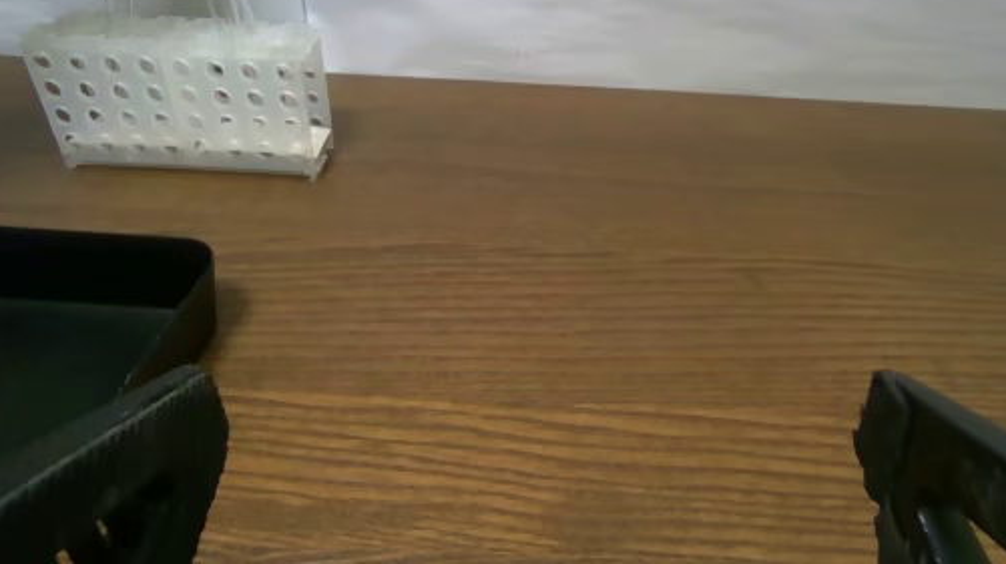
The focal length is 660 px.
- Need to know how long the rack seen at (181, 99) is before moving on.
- 18.9 cm
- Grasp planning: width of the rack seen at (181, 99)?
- 10.2 cm
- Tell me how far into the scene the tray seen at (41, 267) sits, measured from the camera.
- 33.6 cm
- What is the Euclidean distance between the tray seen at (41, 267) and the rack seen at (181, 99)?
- 14.6 cm
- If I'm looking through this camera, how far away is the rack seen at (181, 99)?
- 43.7 cm
